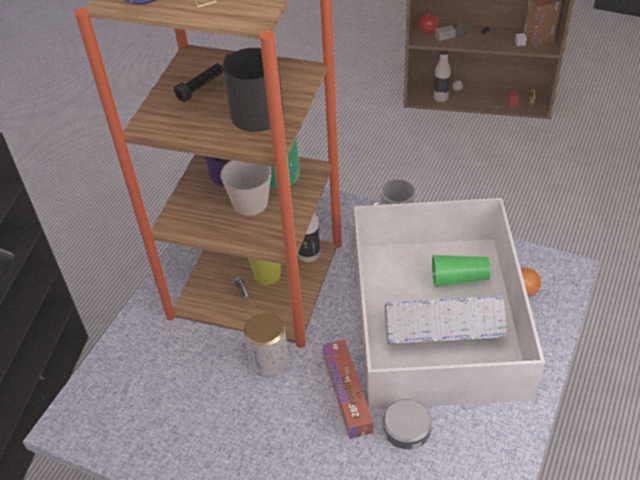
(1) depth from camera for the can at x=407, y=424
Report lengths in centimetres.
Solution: 144 cm
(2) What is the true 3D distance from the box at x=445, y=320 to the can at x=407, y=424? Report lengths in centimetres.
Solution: 21 cm
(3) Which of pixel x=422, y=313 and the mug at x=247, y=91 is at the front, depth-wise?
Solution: the mug at x=247, y=91
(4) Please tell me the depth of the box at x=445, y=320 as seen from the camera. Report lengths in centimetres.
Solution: 153 cm
